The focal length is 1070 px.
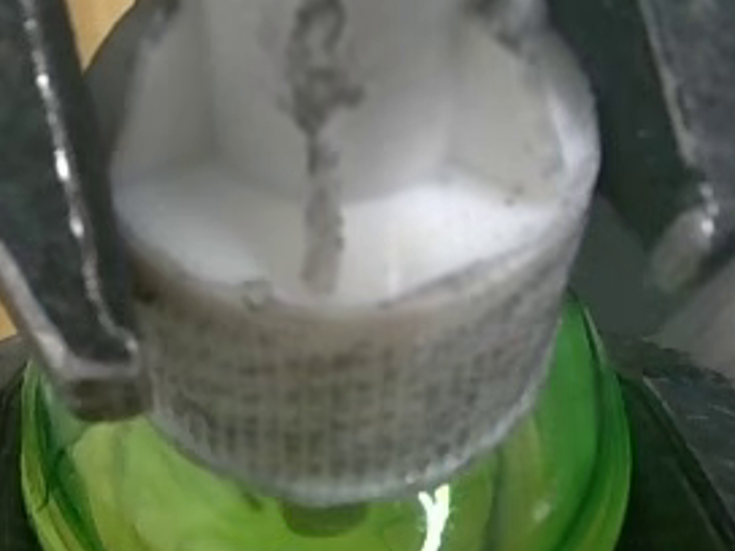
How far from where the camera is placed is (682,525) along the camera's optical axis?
7.0 cm

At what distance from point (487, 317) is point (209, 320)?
0.045 feet

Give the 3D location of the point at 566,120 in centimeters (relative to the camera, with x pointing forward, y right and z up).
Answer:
(5.6, 1.0, 0.8)

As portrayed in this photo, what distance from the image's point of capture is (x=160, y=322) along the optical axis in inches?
2.15

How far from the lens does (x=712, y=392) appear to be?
0.256ft

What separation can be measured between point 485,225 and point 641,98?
0.013 metres

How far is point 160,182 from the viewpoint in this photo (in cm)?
5.3

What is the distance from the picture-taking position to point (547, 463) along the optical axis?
71mm

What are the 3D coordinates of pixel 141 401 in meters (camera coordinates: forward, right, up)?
(0.051, -0.011, -0.006)

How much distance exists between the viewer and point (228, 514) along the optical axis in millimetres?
64

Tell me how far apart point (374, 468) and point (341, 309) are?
0.012m

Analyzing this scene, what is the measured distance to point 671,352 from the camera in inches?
3.24

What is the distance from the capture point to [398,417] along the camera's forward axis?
0.184 feet

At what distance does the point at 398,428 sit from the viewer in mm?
57

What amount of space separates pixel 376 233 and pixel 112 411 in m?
0.016

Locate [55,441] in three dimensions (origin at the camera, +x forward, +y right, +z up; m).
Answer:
(0.069, -0.021, -0.011)
